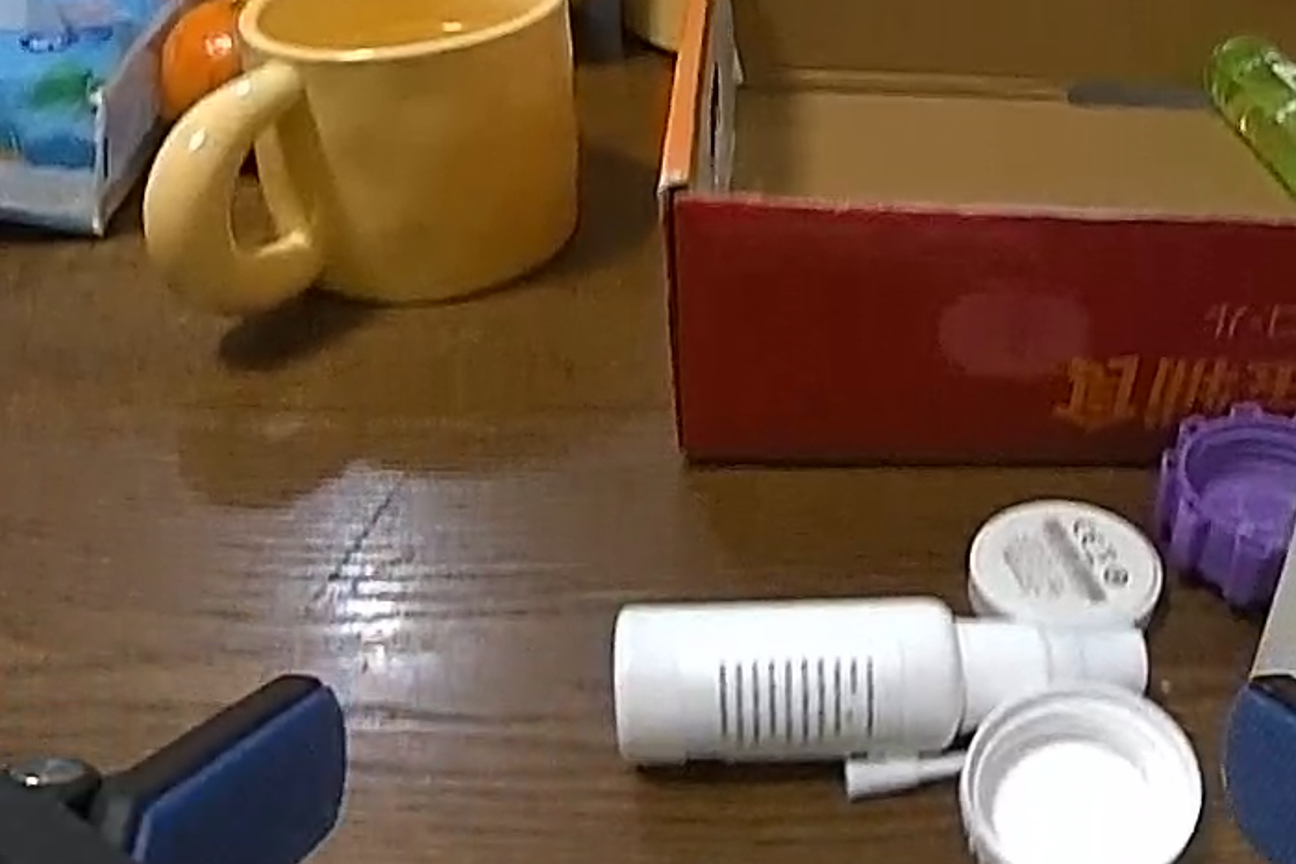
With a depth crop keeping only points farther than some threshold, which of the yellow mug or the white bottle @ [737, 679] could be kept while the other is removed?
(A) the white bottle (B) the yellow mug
(B) the yellow mug

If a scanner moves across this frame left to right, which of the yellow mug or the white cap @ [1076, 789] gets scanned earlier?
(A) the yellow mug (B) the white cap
(A) the yellow mug

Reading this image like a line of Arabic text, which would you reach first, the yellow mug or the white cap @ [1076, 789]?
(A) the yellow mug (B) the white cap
(B) the white cap

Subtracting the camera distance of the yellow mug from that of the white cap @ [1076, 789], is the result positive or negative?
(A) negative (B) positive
(A) negative

